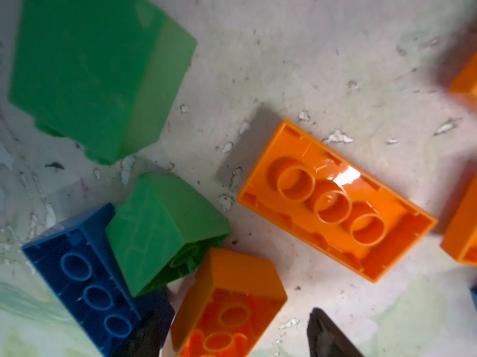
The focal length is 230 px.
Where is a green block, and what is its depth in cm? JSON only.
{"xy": [165, 226], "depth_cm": 7.3}
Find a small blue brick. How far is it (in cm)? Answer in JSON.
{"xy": [71, 256], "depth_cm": 9.2}
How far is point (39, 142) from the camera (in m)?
0.10
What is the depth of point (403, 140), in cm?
8.4
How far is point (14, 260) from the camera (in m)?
0.12
